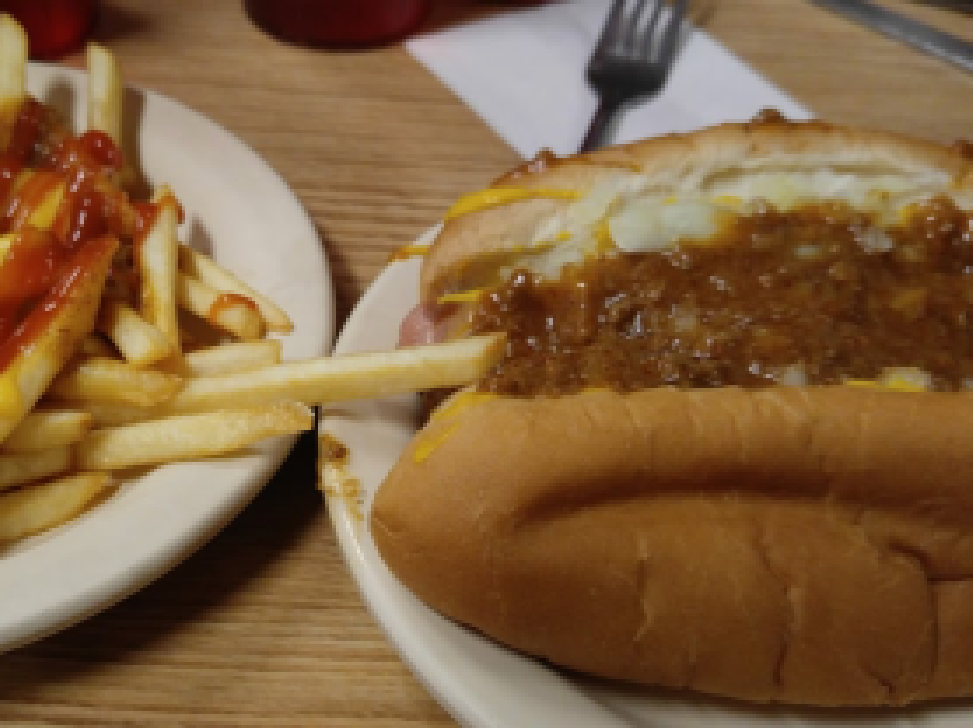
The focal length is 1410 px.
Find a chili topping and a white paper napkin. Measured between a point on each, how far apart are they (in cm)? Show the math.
Chili topping: pixel (813, 299), depth ≈ 26.8 cm
White paper napkin: pixel (558, 89), depth ≈ 44.3 cm
Difference across the image ≈ 8.6 cm
Depth difference = 44.3 - 26.8 = 17.5 cm
Straight-line distance = √(difference across the image² + depth difference²) = √(8.6² + 17.5²) = 19.5 cm
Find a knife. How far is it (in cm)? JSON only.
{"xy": [929, 40], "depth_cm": 47.0}
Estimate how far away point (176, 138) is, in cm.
35.9
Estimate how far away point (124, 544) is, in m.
0.259
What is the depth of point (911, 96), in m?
0.450
